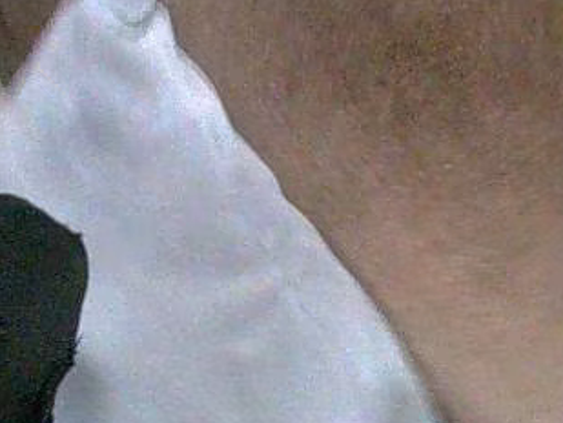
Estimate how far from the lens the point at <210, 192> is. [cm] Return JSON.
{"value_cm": 19}
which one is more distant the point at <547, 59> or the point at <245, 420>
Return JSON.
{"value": "point at <547, 59>"}
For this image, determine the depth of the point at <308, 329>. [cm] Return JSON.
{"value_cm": 20}
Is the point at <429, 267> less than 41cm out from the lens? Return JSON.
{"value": true}
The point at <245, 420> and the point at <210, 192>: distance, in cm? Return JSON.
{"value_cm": 6}
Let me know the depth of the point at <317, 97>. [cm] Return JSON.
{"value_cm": 20}
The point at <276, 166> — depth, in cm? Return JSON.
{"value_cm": 20}
